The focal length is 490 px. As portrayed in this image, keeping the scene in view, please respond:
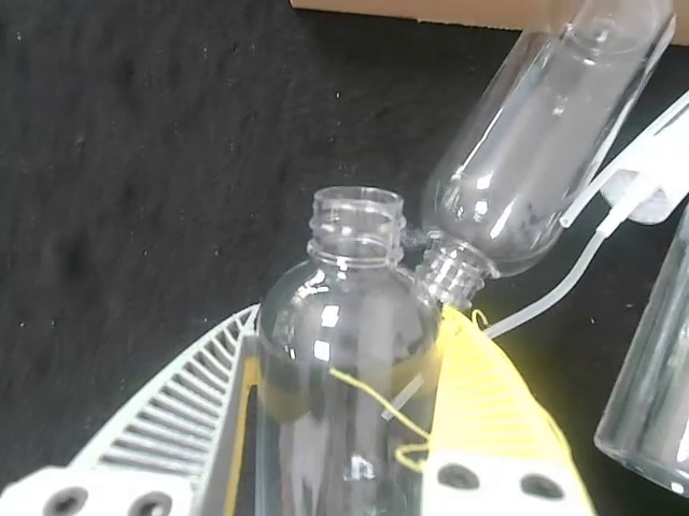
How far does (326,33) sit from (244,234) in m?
0.085

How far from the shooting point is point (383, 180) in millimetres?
175

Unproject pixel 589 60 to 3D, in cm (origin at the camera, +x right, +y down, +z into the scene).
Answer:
(7.6, -5.6, 14.6)

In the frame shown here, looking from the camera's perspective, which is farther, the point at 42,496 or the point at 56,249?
the point at 56,249

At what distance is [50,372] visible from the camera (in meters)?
0.171

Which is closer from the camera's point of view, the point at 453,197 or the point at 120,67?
the point at 453,197

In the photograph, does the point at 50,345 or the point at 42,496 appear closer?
the point at 42,496

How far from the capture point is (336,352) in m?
0.104

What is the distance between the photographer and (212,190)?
181 millimetres

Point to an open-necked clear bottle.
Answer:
[351,366]

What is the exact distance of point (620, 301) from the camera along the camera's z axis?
157 millimetres

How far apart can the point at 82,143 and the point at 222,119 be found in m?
0.056

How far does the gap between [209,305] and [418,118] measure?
0.100 metres

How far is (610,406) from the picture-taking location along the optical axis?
146 millimetres

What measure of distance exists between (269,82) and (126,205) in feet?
0.235

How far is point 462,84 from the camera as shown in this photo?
17.9 centimetres

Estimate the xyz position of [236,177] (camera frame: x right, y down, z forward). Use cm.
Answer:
(-3.6, -2.7, 18.1)

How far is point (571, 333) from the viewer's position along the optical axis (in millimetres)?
157
